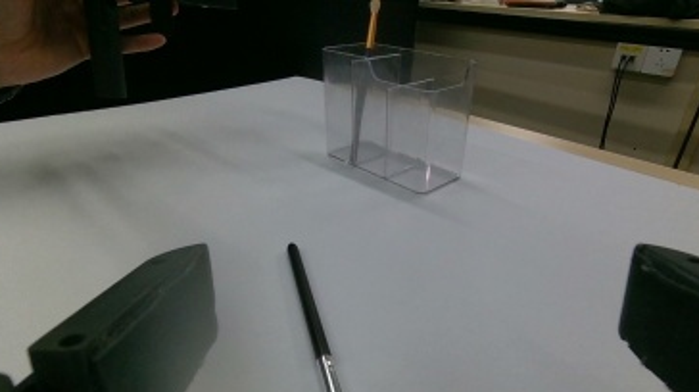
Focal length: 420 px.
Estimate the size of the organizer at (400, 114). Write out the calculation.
True size ≈ 13.2 cm
Edges: (325, 108), (467, 128)
Size in the image = √((467 - 325)² + (128 - 108)²) = 143 px
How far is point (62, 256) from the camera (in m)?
0.268
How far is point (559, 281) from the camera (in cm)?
25.1
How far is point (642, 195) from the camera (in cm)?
35.3
